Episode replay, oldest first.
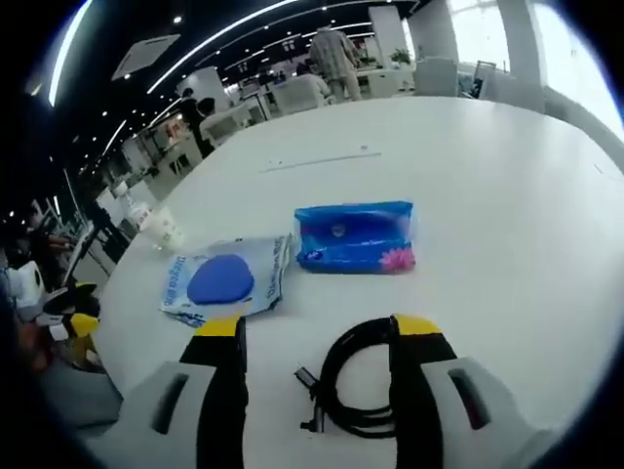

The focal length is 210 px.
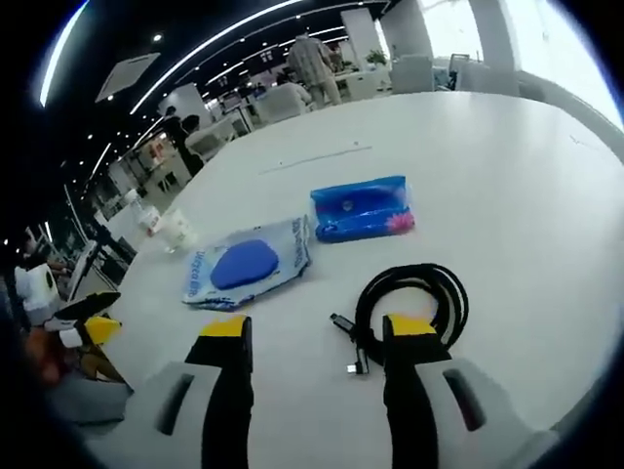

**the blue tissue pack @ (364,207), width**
7.3 centimetres

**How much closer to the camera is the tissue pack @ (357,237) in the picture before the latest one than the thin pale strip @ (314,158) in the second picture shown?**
25.4 centimetres

